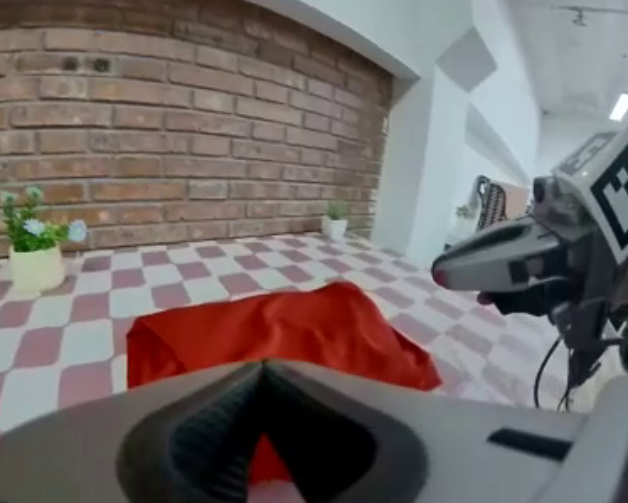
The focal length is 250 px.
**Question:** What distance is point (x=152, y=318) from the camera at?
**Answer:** about 0.257 meters

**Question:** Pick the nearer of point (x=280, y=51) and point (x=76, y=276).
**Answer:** point (x=76, y=276)

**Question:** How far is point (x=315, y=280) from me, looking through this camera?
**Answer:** about 0.568 meters

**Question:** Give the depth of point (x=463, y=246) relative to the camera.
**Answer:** about 0.234 meters

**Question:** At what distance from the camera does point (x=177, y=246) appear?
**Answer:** about 0.604 meters

